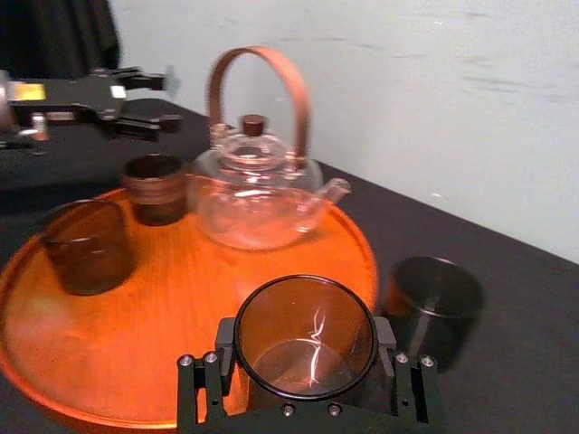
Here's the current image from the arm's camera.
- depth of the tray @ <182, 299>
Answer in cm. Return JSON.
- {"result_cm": 31.2}
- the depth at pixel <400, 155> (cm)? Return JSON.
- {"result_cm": 49.8}
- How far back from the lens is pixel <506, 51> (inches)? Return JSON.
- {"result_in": 14.5}
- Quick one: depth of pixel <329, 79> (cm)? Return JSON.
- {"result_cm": 53.2}
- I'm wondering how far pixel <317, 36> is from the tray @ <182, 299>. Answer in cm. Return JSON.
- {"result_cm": 42.0}
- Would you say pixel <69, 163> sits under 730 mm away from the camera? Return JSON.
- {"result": true}
